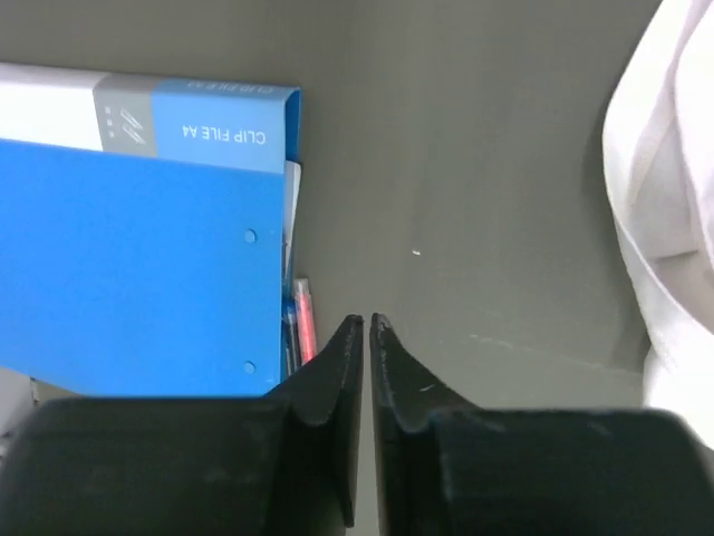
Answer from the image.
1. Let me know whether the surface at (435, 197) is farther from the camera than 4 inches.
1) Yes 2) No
1
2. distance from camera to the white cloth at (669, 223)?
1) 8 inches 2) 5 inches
1
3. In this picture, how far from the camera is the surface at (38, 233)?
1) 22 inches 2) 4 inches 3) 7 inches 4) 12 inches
4
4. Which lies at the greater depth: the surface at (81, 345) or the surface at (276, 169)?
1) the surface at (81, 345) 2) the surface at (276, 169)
1
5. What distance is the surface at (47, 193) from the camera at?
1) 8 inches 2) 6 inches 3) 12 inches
3
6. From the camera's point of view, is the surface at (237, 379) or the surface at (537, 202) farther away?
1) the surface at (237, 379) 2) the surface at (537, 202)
1
